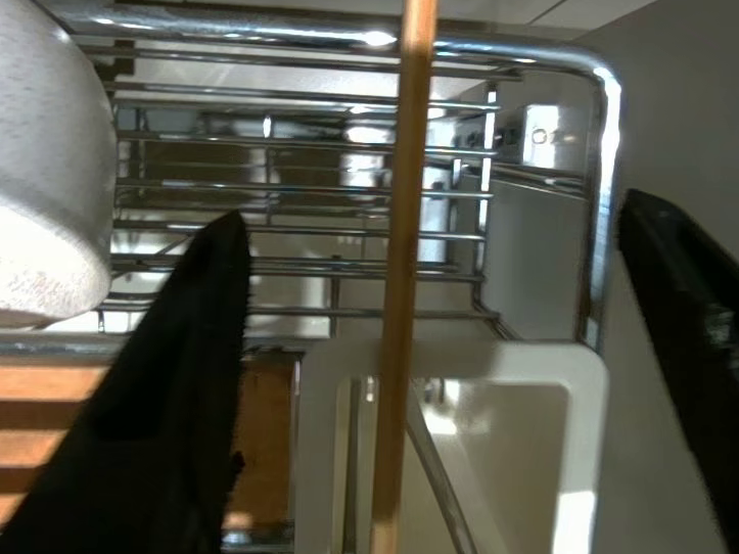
> If you measured straight from the point at x=11, y=337 to the point at x=12, y=457 with a ruler, what would you get, in metres?
0.031 m.
> What's the distance from my viewpoint to the point at x=65, y=373, in metres?
0.169 m.
> Where along the depth axis is the point at x=3, y=451, counting from the camera, in metres?
0.172 m.
> How far into the scene is the point at x=12, y=457, counting from the camera, in metres?
0.173 m.
> What's the length of the vector from the point at x=3, y=451 to the point at x=65, y=373, in metres?
0.026 m.
> How much distance separates the camera from the point at x=11, y=337, in metres?
0.170 m.
